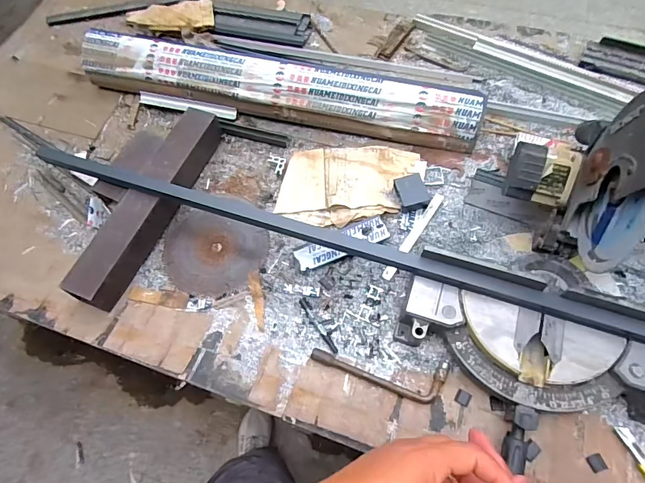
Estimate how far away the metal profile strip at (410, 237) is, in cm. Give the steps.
Edges: (440, 194), (384, 279)
Physical size ≈ 22.6 cm
Size in pixels = √((440 - 384)² + (279 - 194)²) = 102 px
Focal length ≈ 410 px
Depth = focal length × physical size / size in pixels = 410 × 22.6 / 102 = 90.8 cm
